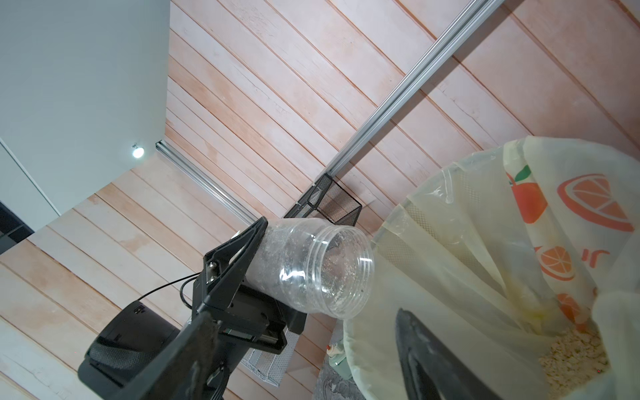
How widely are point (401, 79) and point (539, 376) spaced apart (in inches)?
18.35

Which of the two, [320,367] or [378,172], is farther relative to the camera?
[320,367]

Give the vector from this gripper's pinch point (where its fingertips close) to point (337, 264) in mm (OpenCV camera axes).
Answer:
(21, -5, 66)

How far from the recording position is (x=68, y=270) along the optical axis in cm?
62.5

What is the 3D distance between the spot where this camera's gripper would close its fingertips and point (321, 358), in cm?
89.0

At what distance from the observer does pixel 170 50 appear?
640mm

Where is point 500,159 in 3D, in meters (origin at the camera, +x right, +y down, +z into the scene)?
(0.221, -0.040, 0.255)

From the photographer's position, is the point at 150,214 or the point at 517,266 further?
the point at 150,214

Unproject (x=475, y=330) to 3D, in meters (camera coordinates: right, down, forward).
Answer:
(0.218, 0.161, 0.289)

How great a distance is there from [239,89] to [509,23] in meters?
0.567

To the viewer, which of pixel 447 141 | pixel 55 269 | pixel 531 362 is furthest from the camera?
pixel 55 269

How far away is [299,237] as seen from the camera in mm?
178

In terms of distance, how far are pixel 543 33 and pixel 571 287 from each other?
330mm

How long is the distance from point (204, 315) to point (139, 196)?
0.891 meters

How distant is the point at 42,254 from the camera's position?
0.616m

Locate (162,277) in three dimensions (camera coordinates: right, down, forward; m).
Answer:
(-0.462, 0.238, 0.714)

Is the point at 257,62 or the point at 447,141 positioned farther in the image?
the point at 257,62

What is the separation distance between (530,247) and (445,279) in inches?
4.16

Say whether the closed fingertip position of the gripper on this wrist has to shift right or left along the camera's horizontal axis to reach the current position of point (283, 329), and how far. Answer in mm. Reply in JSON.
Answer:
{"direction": "left", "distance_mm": 25}

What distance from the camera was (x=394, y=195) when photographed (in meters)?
0.592

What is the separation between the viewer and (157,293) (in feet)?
2.262

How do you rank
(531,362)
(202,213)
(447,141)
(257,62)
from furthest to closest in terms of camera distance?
(202,213)
(257,62)
(447,141)
(531,362)

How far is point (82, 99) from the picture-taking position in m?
0.525

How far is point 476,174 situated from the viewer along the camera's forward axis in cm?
27.8

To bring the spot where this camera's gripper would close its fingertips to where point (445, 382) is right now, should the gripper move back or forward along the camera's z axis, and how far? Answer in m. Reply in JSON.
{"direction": "back", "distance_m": 0.032}

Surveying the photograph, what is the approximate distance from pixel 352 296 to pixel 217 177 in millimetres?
827

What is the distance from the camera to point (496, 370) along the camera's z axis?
0.872ft
